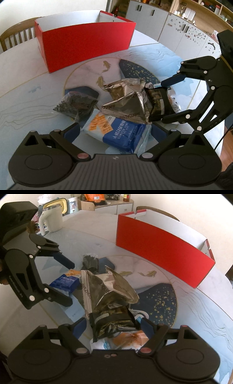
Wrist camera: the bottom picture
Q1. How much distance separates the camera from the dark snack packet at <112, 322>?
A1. 148 millimetres

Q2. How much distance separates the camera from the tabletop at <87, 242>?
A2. 340 millimetres

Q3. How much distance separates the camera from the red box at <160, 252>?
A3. 253 millimetres

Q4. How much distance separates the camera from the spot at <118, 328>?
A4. 148 millimetres

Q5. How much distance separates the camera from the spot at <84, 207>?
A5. 624 millimetres

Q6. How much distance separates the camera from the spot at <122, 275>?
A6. 259 millimetres

